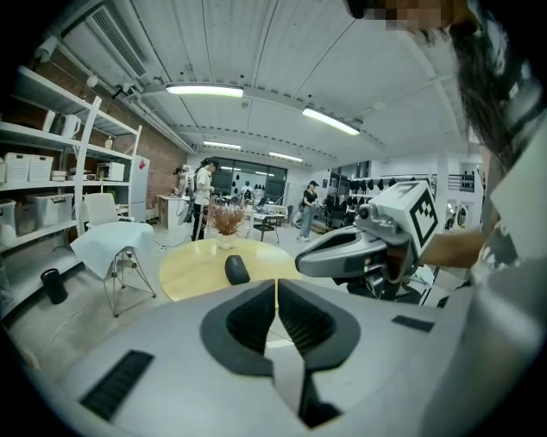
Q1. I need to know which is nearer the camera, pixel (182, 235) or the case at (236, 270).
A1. The case at (236, 270).

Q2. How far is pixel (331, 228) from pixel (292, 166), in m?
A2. 2.8 meters.

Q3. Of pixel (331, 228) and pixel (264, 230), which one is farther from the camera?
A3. Pixel (331, 228).

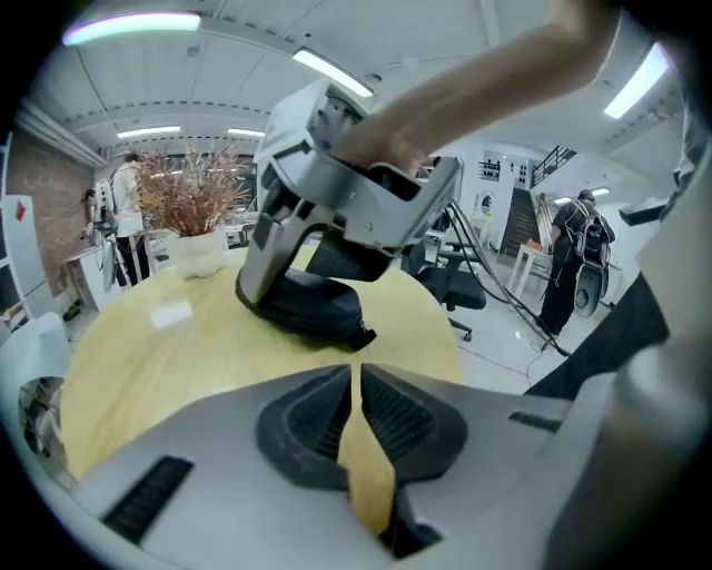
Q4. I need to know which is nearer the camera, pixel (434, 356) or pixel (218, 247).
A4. Pixel (434, 356).

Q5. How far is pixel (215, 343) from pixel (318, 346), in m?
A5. 0.1 meters.

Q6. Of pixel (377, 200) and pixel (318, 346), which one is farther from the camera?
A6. Pixel (318, 346).

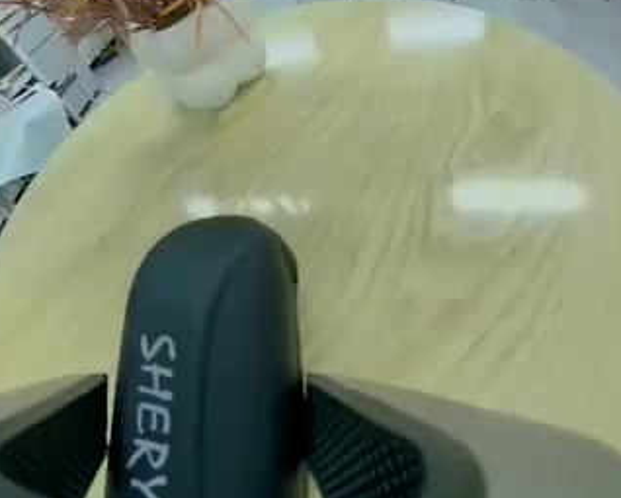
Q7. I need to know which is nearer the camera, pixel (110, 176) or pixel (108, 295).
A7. Pixel (108, 295).

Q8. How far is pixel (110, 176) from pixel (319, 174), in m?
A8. 0.2 meters.

